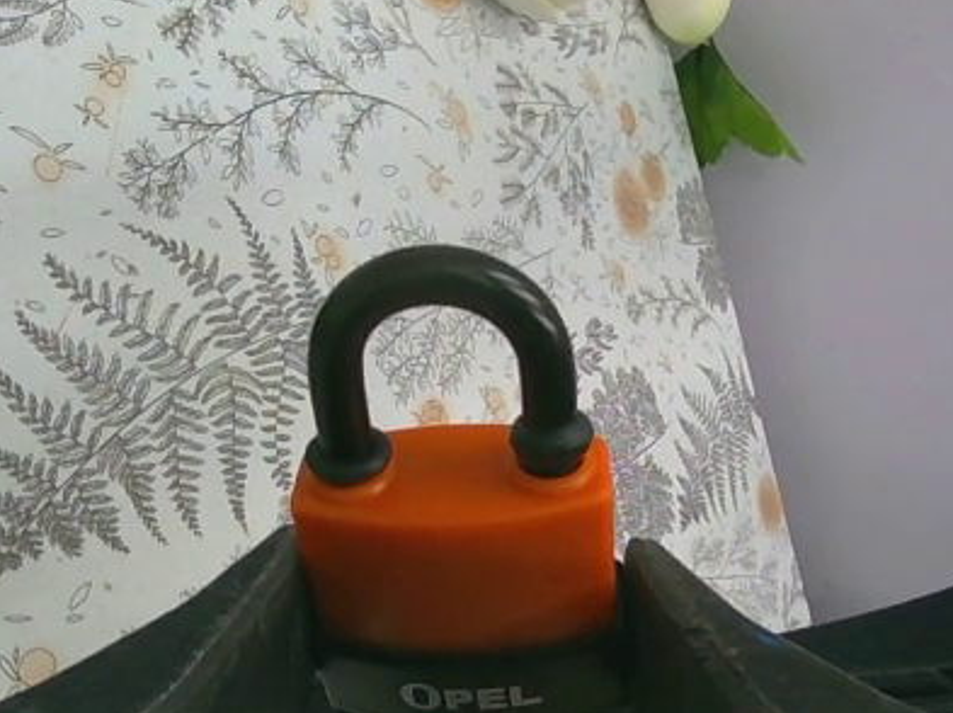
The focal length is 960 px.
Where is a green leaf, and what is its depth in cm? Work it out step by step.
Pixel: (723, 112)
Endpoints: (694, 144), (754, 99)
Apparent span = √((754 - 694)² + (144 - 99)²) = 75 px
True span ≈ 5.0 cm
Depth = focal length · true span / apparent span = 960 · 5.0 / 75 = 64.0 cm
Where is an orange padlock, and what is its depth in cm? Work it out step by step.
Pixel: (459, 561)
Endpoints: (295, 493), (610, 476)
Apparent span = √((610 - 295)² + (493 - 476)²) = 315 px
True span ≈ 4.1 cm
Depth = focal length · true span / apparent span = 960 · 4.1 / 315 = 12.5 cm
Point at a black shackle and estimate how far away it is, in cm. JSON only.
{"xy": [551, 435], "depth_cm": 11.8}
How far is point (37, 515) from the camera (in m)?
0.255
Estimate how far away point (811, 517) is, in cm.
70.2
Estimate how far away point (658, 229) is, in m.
0.575
